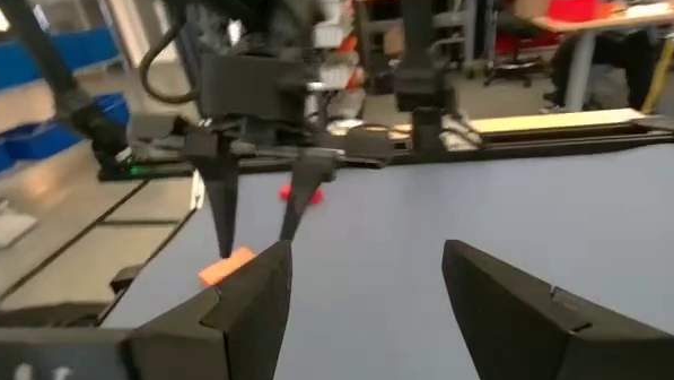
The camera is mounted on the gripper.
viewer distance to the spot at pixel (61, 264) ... 2013mm.
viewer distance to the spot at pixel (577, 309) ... 64mm.
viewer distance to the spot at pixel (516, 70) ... 3407mm.
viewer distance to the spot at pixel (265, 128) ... 246mm.
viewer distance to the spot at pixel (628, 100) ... 2404mm.
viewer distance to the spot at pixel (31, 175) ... 3074mm.
